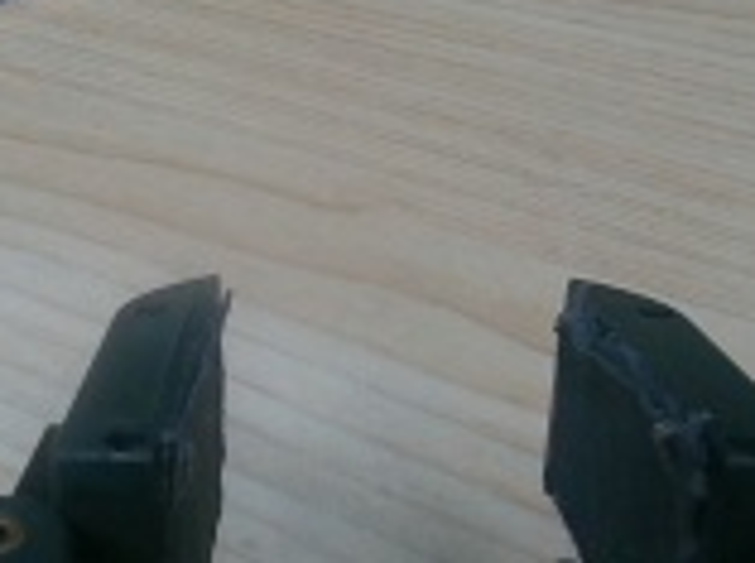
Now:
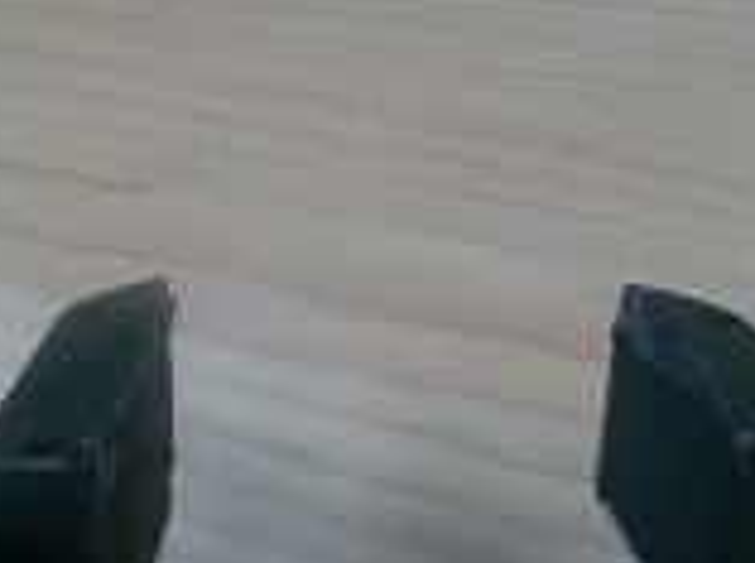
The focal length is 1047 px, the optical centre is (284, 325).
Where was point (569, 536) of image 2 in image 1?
out of view
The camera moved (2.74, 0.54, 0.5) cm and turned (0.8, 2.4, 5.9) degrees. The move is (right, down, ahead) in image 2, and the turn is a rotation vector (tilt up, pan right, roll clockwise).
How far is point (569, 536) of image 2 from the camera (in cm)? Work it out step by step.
Match in image 1: out of view, so can't triangulate
Depth by eye ≈ 13.9 cm
